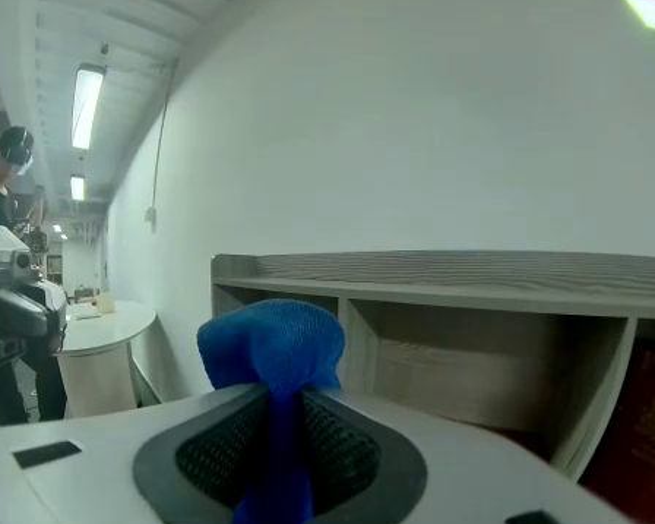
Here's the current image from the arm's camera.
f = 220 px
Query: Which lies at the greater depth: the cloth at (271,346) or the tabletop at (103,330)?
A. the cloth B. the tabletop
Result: B
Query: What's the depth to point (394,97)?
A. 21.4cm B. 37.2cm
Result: B
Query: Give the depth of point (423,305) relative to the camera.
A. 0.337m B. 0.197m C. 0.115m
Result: A
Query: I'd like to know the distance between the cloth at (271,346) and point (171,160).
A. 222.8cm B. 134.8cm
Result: B
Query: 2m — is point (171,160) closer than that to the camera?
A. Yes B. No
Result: A
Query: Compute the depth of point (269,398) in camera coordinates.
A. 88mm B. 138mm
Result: A
